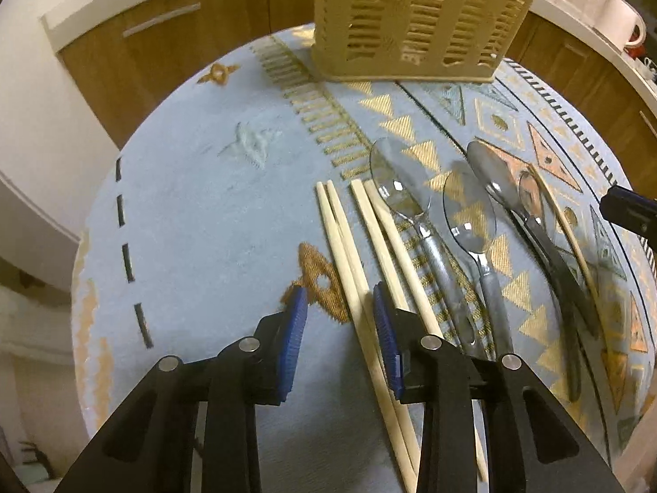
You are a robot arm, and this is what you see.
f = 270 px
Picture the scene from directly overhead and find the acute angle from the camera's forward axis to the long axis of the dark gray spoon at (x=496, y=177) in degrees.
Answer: 45
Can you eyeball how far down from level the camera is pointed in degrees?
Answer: 70
